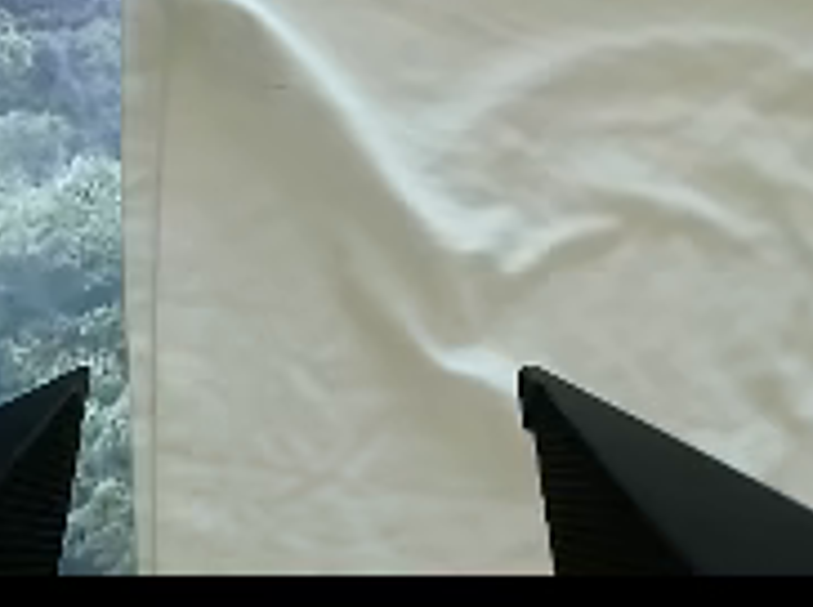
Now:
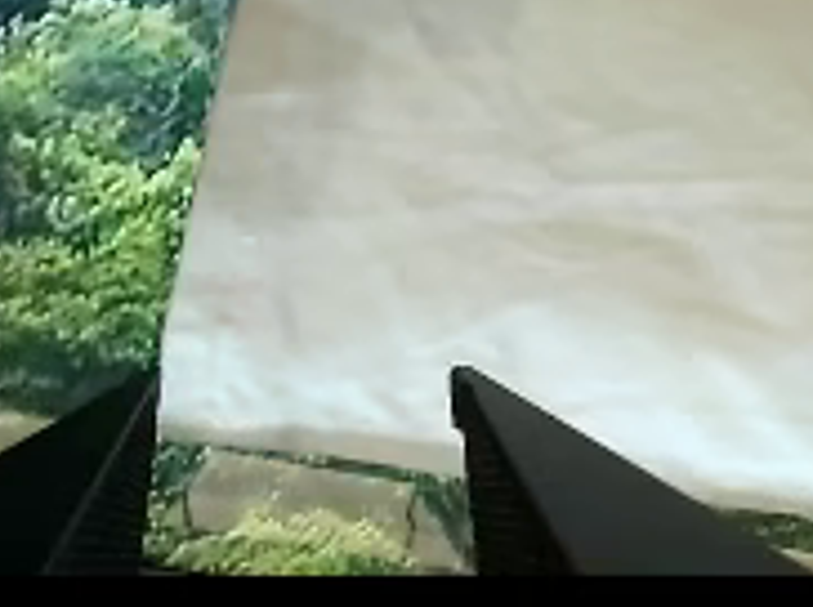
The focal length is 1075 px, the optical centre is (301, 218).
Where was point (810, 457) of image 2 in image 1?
out of view
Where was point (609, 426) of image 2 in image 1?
out of view
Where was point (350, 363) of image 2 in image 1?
out of view
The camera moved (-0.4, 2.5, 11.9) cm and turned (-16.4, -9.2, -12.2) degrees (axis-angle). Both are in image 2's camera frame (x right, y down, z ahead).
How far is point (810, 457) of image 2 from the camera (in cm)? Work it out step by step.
Match in image 1: out of view, so can't triangulate
Depth by eye ≈ 30.7 cm
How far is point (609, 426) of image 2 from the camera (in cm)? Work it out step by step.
Match in image 1: out of view, so can't triangulate
Depth by eye ≈ 30.1 cm
